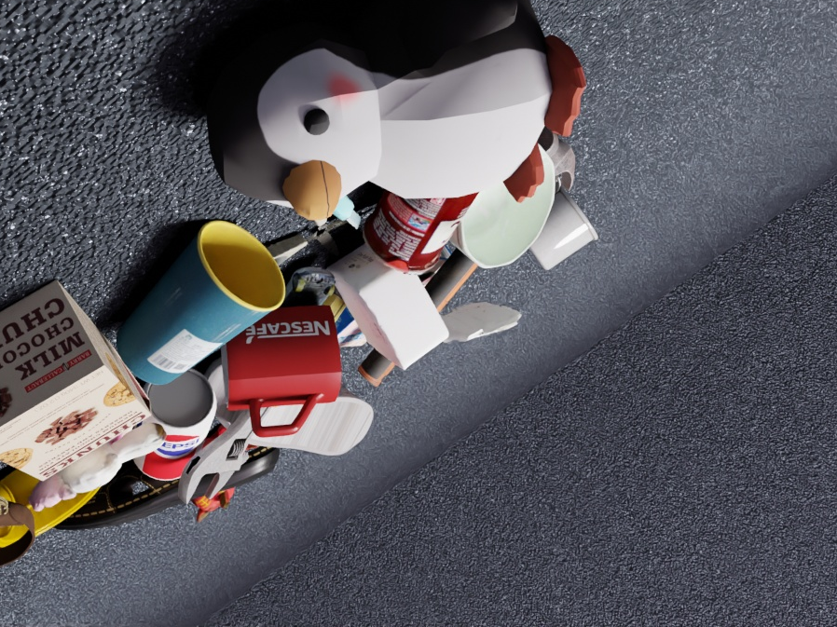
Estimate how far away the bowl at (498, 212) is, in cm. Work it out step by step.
Endpoints: (551, 158), (467, 257)
True span ~ 11.7 cm
Apparent span = sqrt((551 - 467)**2 + (257 - 158)**2) = 130 px
Focal length ~ 860 px
Distance from the camera = focal length * true span / apparent span = 860 * 11.7 / 130 = 77.4 cm
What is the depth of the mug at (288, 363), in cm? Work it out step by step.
Endpoints: (280, 307), (279, 436)
True span ~ 11.3 cm
Apparent span = sqrt((280 - 279)**2 + (436 - 307)**2) = 129 px
Distance from the camera = focal length * true span / apparent span = 860 * 11.3 / 129 = 75.3 cm
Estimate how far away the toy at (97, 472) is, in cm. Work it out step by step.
Endpoints: (30, 505), (164, 431)
True span ~ 13.1 cm
Apparent span = sqrt((164 - 30)**2 + (505 - 431)**2) = 153 px
Distance from the camera = focal length * true span / apparent span = 860 * 13.1 / 153 = 73.6 cm
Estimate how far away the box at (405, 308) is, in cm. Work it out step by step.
Endpoints: (354, 250), (426, 353)
True span ~ 11.7 cm
Apparent span = sqrt((426 - 354)**2 + (353 - 250)**2) = 126 px
Distance from the camera = focal length * true span / apparent span = 860 * 11.7 / 126 = 79.9 cm
